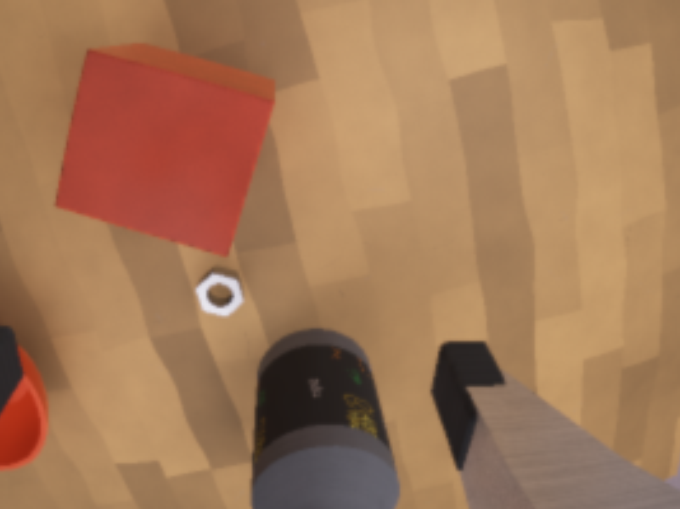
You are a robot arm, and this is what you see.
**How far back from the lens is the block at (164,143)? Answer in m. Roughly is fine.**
0.16 m

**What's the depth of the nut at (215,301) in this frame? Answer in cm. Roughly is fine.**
26 cm

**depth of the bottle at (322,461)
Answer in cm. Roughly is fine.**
19 cm

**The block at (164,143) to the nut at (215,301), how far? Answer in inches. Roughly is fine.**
4 in

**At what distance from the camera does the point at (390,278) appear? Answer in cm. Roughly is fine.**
27 cm

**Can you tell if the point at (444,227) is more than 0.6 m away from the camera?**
no

